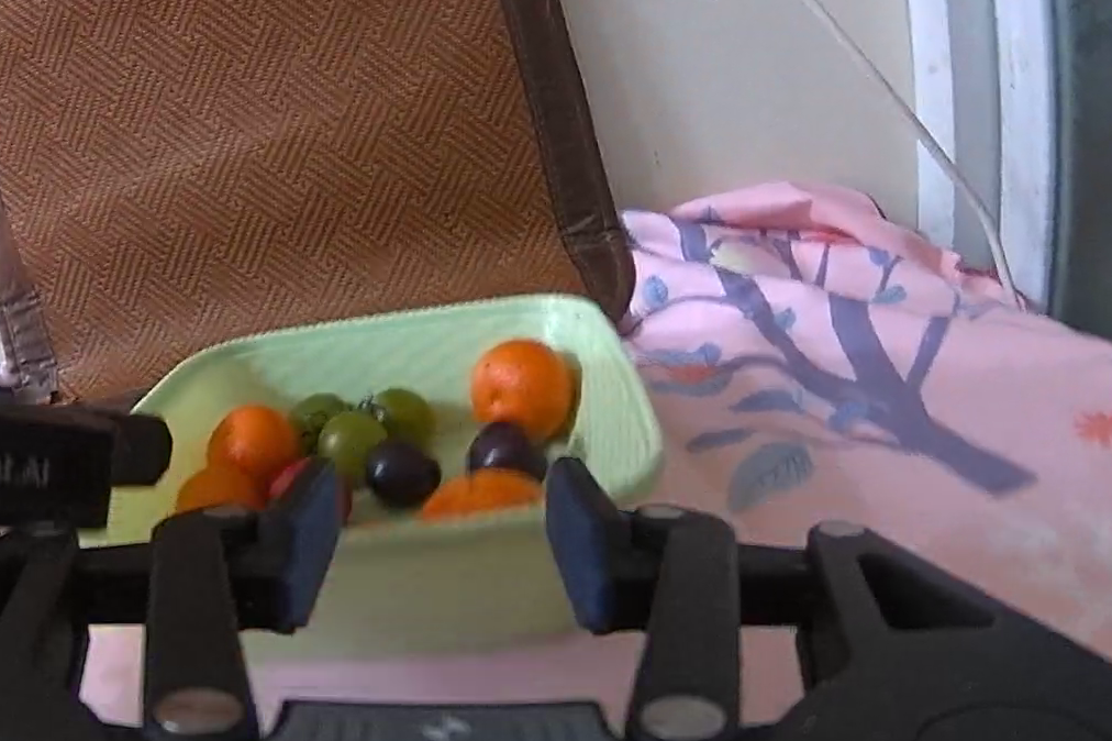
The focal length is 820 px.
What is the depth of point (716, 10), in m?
0.470
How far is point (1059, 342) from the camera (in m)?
0.291
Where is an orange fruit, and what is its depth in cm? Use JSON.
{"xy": [522, 384], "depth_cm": 30.1}
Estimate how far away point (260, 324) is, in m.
0.469
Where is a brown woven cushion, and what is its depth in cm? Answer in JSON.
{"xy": [253, 72], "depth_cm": 44.0}
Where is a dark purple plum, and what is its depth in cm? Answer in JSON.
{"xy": [503, 449], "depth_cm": 27.2}
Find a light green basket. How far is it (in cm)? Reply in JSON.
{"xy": [406, 587], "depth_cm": 19.2}
